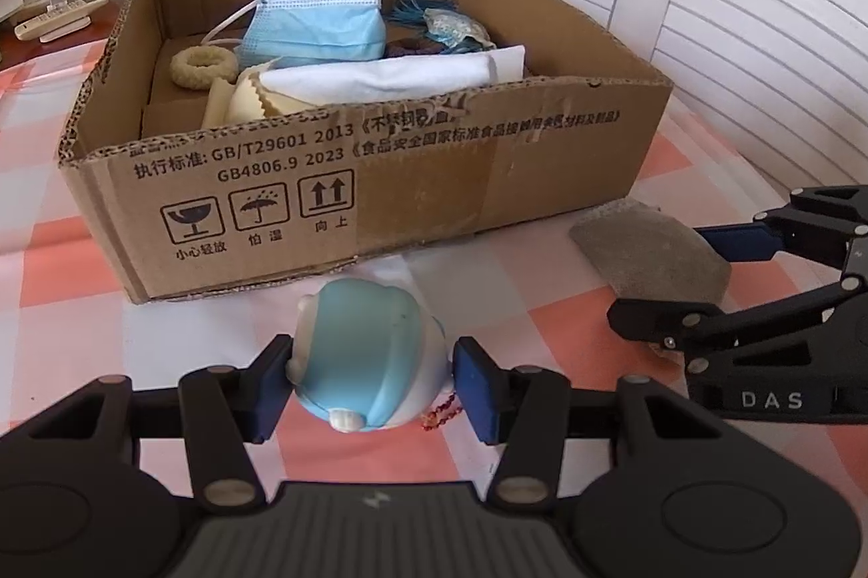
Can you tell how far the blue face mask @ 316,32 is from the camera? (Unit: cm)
Approx. 27.9 cm.
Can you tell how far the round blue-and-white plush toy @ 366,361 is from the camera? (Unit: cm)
Approx. 12.6 cm.
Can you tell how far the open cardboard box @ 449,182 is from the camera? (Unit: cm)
Approx. 19.2 cm.
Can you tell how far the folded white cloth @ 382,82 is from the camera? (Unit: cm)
Approx. 18.0 cm.
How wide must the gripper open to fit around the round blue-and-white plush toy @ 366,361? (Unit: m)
Approx. 0.044 m.
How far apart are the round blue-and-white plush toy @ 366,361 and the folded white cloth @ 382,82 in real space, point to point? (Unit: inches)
Approx. 4.1 in.
